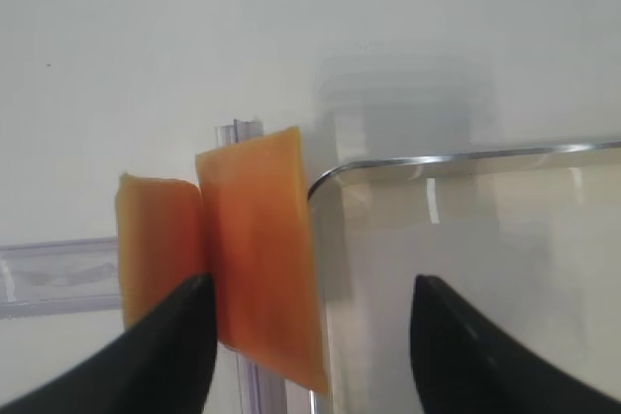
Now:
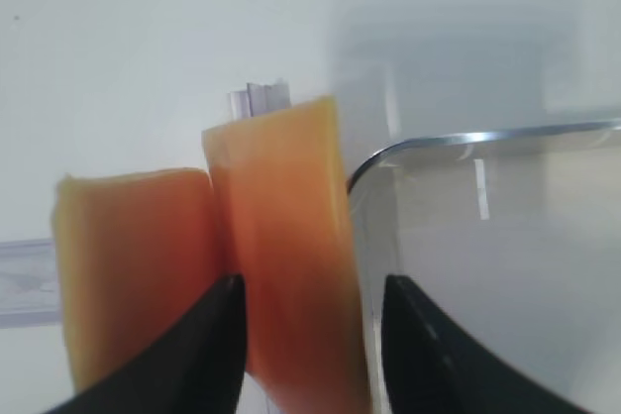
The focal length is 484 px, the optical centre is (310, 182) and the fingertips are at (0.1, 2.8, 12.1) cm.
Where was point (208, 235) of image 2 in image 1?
[198, 235]
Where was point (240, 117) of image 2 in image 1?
[224, 144]
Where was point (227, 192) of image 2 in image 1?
[214, 201]
